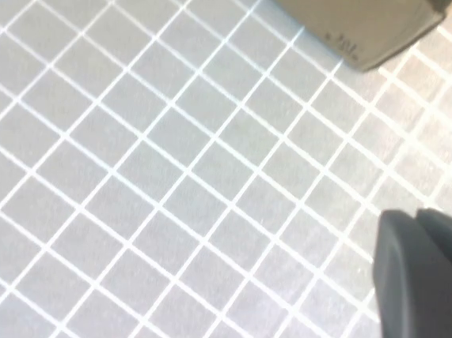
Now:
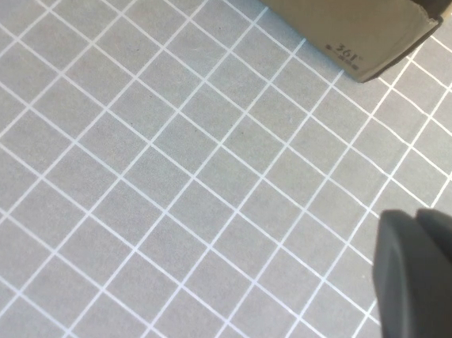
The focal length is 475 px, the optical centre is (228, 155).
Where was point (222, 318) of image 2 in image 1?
[216, 312]
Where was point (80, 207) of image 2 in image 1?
[71, 202]
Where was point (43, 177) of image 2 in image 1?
[33, 172]
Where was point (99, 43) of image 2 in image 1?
[88, 34]
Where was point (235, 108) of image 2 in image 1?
[230, 101]
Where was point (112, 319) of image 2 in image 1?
[104, 315]
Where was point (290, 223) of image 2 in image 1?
[286, 218]
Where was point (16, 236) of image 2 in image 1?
[6, 232]
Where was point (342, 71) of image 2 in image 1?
[341, 61]
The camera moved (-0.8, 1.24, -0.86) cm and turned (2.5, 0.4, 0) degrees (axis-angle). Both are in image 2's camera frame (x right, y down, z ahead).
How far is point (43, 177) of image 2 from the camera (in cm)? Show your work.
Match in image 1: (33, 172)
Lens distortion: small
Without the rotation = (33, 172) rotated by (-2.5, -0.4, 0) degrees = (29, 193)
Disparity in y = 193 - 177 = 16 px
Pixels from centre = 193 - 155 = 38 px
Depth = (focal length × move down - pixels from centre × move ahead) / disparity = (475 × 1.24 - 38 × (-0.86)) / 16 = (589 - (-32.68)) / 16 = 621.68 / 16 = 38.9 cm
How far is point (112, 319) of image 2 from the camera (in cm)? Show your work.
Match in image 1: (104, 315)
Lens distortion: small
Without the rotation = (104, 315) rotated by (-2.5, -0.4, 0) degrees = (98, 339)
Disparity in y = 339 - 319 = 20 px
Pixels from centre = 339 - 155 = 184 px
Depth = (focal length × move down - pixels from centre × move ahead) / disparity = (475 × 1.24 - 184 × (-0.86)) / 20 = (589 - (-158.24)) / 20 = 747.24 / 20 = 37.4 cm
